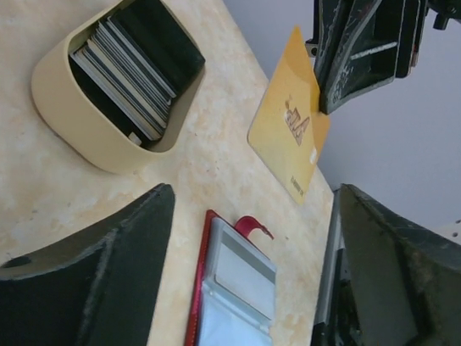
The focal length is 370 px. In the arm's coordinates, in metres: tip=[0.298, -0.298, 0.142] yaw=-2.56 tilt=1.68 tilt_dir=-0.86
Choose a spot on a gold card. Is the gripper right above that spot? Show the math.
Gold card: pixel (289, 127)
Where the gripper would land: (66, 288)
Error right in the image ≈ -0.002 m
Error up in the image ≈ 0.025 m
Image right, in the arm's axes = (cos(yaw), sin(yaw)) = (cos(-2.56), sin(-2.56)) = (-0.836, -0.549)
Image up, in the arm's axes = (-sin(yaw), cos(yaw)) = (0.549, -0.836)
Move = error right · image right + error up · image up = -0.002 · (-0.836, -0.549) + 0.025 · (0.549, -0.836) = (0.015, -0.020) m
Target = tip + move = (0.298, -0.298) + (0.015, -0.020) = (0.313, -0.318) m
Length of the move = √(0.015² + (-0.020)²) = 0.025 m
Lined up (within 0.02 m)? 0.025 ≥ 0.02, so no
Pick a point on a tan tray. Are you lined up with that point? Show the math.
Tan tray: pixel (80, 123)
Where the gripper would land: (66, 288)
Error right in the image ≈ -0.046 m (measured in the arm's xy plane; from this camera angle, the point appears right of the landing spot)
Error up in the image ≈ 0.077 m
Image right, in the arm's axes = (cos(yaw), sin(yaw)) = (cos(-2.56), sin(-2.56)) = (-0.836, -0.549)
Image up, in the arm's axes = (-sin(yaw), cos(yaw)) = (0.549, -0.836)
Move = error right · image right + error up · image up = -0.046 · (-0.836, -0.549) + 0.077 · (0.549, -0.836) = (0.081, -0.039) m
Target = tip + move = (0.298, -0.298) + (0.081, -0.039) = (0.379, -0.337) m
Length of the move = √(0.081² + (-0.039)²) = 0.090 m
Lined up (within 0.02 m)? 0.090 ≥ 0.02, so no
